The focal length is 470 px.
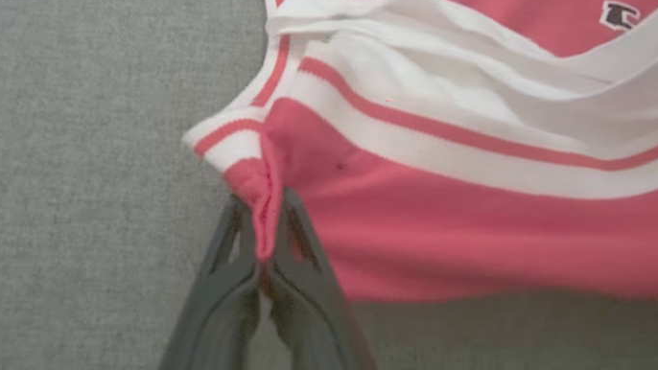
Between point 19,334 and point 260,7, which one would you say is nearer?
point 19,334

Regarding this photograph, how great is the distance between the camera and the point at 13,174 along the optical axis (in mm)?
134

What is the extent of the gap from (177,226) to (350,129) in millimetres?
64

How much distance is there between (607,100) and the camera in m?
0.15

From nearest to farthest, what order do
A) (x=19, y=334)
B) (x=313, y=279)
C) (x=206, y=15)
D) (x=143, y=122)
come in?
(x=313, y=279), (x=19, y=334), (x=143, y=122), (x=206, y=15)

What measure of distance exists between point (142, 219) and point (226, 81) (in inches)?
2.28

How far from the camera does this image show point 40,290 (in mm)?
127

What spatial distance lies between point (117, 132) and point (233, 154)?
6.7 centimetres

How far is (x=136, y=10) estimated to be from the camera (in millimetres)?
170

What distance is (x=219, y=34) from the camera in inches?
6.80

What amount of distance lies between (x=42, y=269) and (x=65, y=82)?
2.55 inches

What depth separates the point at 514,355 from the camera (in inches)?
6.36

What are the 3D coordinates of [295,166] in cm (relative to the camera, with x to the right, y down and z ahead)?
(-0.8, -0.4, 10.8)

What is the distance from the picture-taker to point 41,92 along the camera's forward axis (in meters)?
0.15

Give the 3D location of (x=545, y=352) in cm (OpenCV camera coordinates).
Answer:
(7.0, 5.4, 16.4)

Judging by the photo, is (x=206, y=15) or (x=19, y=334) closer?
(x=19, y=334)

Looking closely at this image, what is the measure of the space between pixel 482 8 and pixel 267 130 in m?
0.13

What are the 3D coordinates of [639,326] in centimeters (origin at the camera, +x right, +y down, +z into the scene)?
(10.5, 4.8, 17.5)

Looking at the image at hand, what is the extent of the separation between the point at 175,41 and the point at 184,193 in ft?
0.20

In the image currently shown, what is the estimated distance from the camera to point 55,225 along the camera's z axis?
0.437ft

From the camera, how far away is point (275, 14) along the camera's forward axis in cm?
16.9

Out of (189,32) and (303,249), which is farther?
(189,32)

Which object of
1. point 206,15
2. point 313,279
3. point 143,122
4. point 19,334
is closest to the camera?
point 313,279
